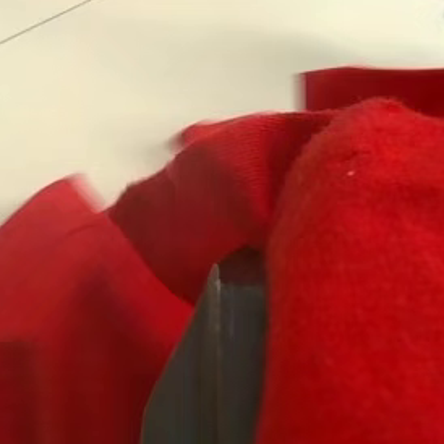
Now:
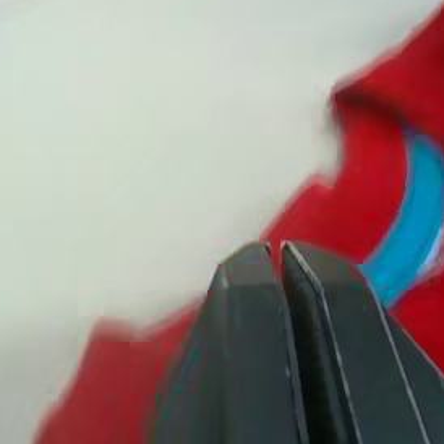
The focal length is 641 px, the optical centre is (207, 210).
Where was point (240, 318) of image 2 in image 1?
on the gripper
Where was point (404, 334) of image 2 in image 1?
on the gripper
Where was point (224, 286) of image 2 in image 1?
on the gripper
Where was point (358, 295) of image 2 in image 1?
on the gripper
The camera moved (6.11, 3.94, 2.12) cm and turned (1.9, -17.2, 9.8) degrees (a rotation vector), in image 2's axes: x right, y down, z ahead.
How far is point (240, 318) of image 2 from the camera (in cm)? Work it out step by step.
Match in image 1: it moves with the camera, so can't triangulate
Estimated depth ≈ 6.9 cm
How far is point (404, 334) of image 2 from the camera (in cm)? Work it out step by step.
Match in image 1: it moves with the camera, so can't triangulate
Estimated depth ≈ 6.8 cm
